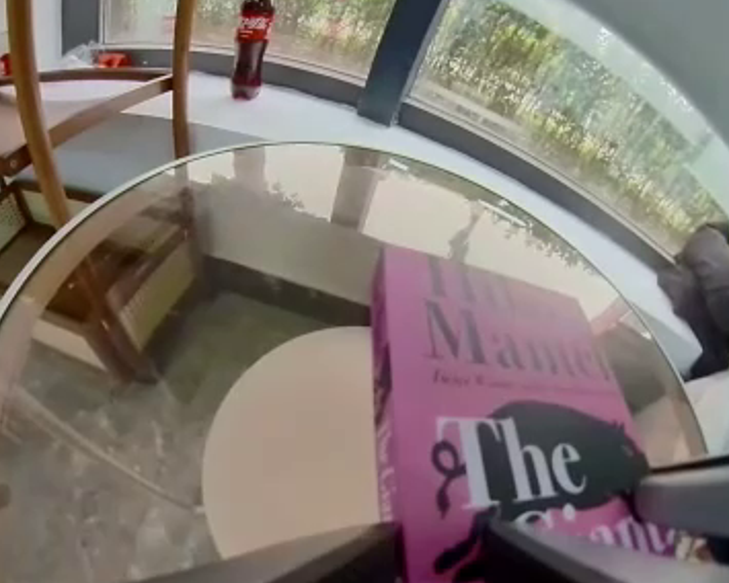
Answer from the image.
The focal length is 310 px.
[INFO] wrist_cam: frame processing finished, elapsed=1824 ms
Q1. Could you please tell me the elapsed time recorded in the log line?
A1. 1824 ms

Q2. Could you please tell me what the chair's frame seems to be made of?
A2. It seems to be made of wood.

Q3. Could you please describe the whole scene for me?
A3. A pink book lies on a round glass table, with the gripper's fingers close to it at the bottom of the view. Behind the table, a bottle with a red label stands on a white ledge beneath windows that look out on greenery. A wooden chair with a grey seat is on the left.

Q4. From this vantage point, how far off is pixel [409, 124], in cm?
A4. 67.2

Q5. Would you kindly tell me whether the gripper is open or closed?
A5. The gripper appears to be open.

